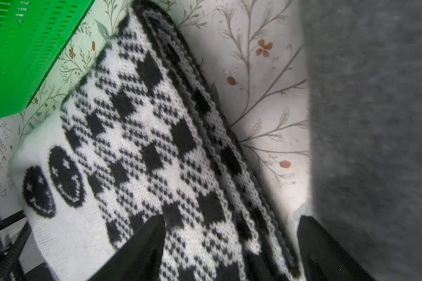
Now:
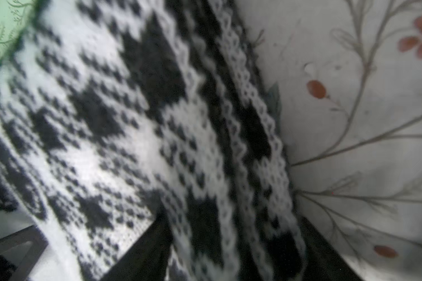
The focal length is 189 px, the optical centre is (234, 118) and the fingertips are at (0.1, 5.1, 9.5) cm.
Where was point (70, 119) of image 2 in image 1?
[109, 110]
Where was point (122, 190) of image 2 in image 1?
[132, 151]
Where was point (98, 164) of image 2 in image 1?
[121, 135]
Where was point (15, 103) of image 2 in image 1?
[78, 113]
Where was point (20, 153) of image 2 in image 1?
[74, 148]
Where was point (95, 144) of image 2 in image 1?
[121, 122]
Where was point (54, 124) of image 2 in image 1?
[100, 117]
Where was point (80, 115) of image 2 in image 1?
[115, 107]
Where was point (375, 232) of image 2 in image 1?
[277, 153]
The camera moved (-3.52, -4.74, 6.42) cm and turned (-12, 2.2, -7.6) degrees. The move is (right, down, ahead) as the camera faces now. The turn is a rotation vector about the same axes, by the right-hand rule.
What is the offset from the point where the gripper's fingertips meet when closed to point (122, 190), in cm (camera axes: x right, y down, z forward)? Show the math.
Same point in image 1: (132, 151)
Lens distortion: small
Without the rotation = (132, 151) rotated by (12, -2.2, 7.6) degrees = (122, 97)
Disparity in y = 97 - 190 = -93 px
Pixels from centre = 97 - 118 = -21 px
Depth = (focal length * move down - pixels from centre * move ahead) / disparity = (189 * (-4.74) - (-21) * 6.42) / (-93) = (-895.86 - (-134.82)) / (-93) = -761.04 / (-93) = 8.2 cm
Right of the camera ~ -4.8 cm
Down from the camera ~ 2.9 cm
Offset = (right, down, depth) - fingertips = (-4.8, 2.9, 8.2) - (0.1, 5.1, 9.5) = (-4.9, -2.2, -1.3) cm
Between the fingers? no
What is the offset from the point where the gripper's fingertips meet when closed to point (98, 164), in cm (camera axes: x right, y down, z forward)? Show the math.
Same point in image 1: (121, 135)
Lens distortion: small
Without the rotation = (121, 135) rotated by (12, -2.2, 7.6) degrees = (111, 79)
Disparity in y = 79 - 164 = -85 px
Pixels from centre = 79 - 118 = -39 px
Depth = (focal length * move down - pixels from centre * move ahead) / disparity = (189 * (-4.74) - (-39) * 6.42) / (-85) = (-895.86 - (-250.38)) / (-85) = -645.48 / (-85) = 7.6 cm
Right of the camera ~ -5.4 cm
Down from the camera ~ 1.7 cm
Offset = (right, down, depth) - fingertips = (-5.4, 1.7, 7.6) - (0.1, 5.1, 9.5) = (-5.5, -3.4, -1.9) cm
Between the fingers? no
